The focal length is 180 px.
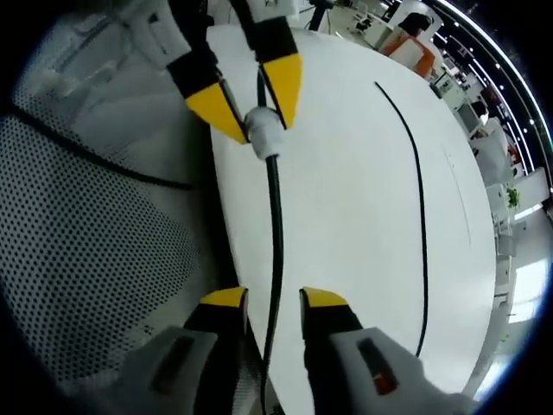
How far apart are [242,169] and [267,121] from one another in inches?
3.90

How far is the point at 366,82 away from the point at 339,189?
309mm

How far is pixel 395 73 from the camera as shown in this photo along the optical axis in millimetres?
387

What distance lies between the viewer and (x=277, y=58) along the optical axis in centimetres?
6.5

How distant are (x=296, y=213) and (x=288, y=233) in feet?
0.07

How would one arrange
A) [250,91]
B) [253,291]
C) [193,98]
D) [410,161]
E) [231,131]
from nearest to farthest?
1. [193,98]
2. [231,131]
3. [253,291]
4. [250,91]
5. [410,161]

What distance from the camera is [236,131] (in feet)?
0.32

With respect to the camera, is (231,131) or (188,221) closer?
(231,131)

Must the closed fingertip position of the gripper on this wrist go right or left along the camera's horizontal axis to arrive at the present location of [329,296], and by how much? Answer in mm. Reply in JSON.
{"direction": "right", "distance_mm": 26}

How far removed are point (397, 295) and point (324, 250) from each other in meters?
0.14

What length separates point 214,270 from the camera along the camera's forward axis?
16.4 cm

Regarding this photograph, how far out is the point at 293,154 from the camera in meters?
0.20

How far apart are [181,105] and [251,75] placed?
4.74 inches

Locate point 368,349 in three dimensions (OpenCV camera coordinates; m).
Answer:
(0.033, 0.050, 0.045)

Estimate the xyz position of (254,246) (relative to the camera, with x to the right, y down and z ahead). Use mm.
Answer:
(-21, 35, 170)

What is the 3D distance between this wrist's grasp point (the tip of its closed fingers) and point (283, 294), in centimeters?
4.3

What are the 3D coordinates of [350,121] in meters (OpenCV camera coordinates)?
(0.114, -0.137, 0.244)

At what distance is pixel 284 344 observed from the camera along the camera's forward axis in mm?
149

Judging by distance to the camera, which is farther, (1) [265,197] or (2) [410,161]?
(2) [410,161]

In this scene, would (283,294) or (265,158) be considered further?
(283,294)

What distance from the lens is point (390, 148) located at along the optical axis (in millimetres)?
252

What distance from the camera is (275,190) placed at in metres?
0.10

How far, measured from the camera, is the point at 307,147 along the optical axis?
0.693 ft

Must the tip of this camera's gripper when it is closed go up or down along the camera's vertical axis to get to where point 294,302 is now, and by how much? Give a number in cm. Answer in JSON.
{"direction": "down", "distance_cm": 2.9}

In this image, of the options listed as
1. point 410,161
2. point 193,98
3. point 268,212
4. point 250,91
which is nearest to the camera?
point 193,98

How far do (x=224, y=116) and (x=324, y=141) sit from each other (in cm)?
16.5

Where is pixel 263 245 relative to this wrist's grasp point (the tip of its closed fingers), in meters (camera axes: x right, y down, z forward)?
(-0.016, -0.027, 0.047)
